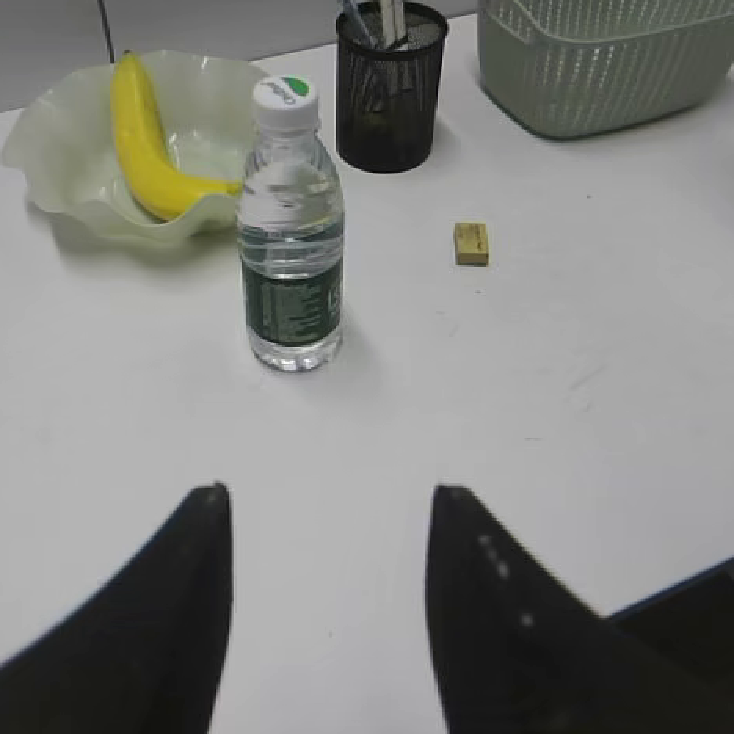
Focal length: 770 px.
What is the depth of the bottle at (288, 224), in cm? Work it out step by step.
Real span ≈ 5.4 cm
Endpoints: (237, 224), (344, 224)
Apparent span = 344 − 237 = 107 px
Depth = focal length × real span / apparent span = 770 × 5.4 / 107 = 38.9 cm
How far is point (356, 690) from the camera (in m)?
0.335
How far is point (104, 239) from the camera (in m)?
0.544
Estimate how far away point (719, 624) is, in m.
1.051
